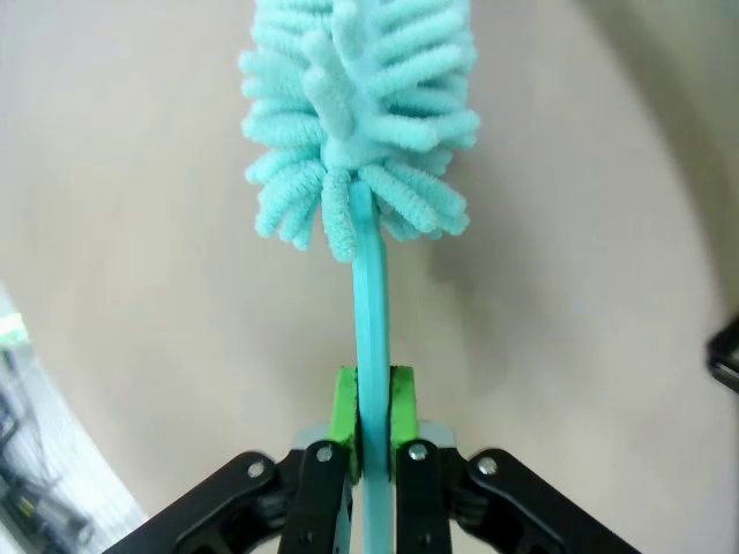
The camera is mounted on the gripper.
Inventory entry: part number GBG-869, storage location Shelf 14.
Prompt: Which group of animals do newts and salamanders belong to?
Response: Amphibians

Prompt: Does the camera see the point at x=456, y=127 at a greater distance than the point at x=467, y=263? Return a boolean.
Response: false

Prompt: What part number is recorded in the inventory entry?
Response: GBG-869

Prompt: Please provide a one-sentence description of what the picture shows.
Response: A black gripper with green pads holds a fluffy turquoise duster by its handle above a plain, pale surface.

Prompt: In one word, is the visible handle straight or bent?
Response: Straight

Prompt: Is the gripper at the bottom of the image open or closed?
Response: The gripper is closed around a handle.

